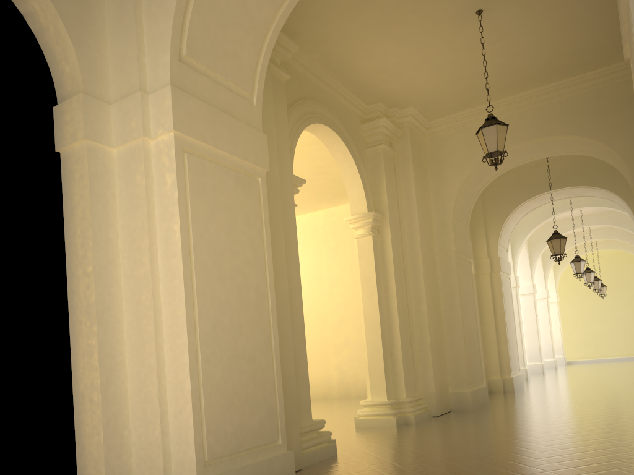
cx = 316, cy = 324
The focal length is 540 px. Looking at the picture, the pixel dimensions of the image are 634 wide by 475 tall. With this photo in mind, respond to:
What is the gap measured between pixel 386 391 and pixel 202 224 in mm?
6536

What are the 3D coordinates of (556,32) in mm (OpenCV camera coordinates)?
(4064, -4955, 9209)

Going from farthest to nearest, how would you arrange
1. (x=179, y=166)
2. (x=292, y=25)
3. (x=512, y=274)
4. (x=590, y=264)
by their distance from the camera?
(x=590, y=264), (x=512, y=274), (x=292, y=25), (x=179, y=166)

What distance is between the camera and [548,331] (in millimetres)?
27319

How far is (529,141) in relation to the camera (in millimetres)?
11502

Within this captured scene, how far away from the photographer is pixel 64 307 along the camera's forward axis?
5044 mm

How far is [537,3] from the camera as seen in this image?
8372mm

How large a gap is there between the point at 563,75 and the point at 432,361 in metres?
6.26

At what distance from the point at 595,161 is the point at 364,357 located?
29.7 feet

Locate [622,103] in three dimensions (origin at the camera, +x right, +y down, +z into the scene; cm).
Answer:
(594, -429, 1054)

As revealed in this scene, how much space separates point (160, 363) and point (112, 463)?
0.98 metres

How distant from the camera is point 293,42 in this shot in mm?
8125

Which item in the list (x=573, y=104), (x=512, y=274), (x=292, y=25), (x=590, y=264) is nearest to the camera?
(x=292, y=25)

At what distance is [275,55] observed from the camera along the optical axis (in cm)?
806

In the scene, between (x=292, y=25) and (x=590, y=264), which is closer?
(x=292, y=25)

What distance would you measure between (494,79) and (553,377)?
13.2 metres

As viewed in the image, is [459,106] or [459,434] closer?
[459,434]

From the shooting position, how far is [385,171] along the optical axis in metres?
11.2

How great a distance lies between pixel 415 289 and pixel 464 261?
76.2 inches

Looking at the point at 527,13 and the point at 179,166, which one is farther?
the point at 527,13

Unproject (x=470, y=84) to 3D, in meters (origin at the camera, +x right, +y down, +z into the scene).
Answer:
(3.04, -4.76, 10.77)

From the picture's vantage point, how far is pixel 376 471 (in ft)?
21.3

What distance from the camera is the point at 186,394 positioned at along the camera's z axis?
15.8 ft
